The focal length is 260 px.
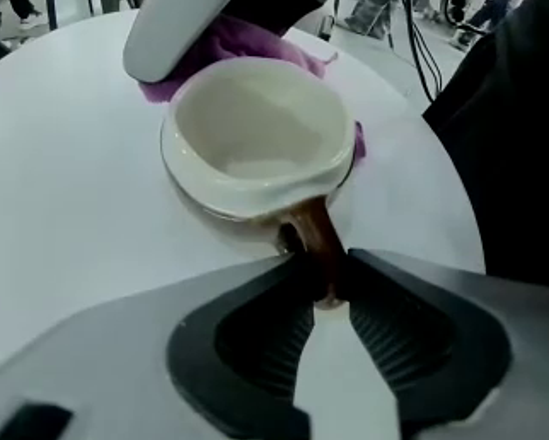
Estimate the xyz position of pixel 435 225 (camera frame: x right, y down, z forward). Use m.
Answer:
(0.124, 0.012, 0.184)

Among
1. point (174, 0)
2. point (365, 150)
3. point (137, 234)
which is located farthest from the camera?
point (365, 150)

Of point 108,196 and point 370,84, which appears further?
point 370,84

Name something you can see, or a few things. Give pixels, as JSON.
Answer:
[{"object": "white table", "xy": [9, 190]}, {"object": "mug", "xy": [254, 138]}]

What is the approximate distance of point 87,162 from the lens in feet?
0.565

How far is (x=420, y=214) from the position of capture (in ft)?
0.612

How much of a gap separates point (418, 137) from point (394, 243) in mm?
124

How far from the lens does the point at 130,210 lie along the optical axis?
0.541 feet

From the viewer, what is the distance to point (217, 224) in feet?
0.556

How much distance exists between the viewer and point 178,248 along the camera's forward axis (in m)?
0.160

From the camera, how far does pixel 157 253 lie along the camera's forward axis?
0.515 feet

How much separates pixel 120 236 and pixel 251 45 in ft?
0.466

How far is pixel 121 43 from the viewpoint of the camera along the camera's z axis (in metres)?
0.229

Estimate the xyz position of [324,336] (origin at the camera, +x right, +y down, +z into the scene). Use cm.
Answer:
(2.6, 6.8, 14.9)

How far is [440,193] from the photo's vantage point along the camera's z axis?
0.197 m

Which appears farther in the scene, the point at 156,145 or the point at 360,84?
the point at 360,84

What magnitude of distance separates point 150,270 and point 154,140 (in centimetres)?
9.7

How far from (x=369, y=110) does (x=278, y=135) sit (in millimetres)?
148
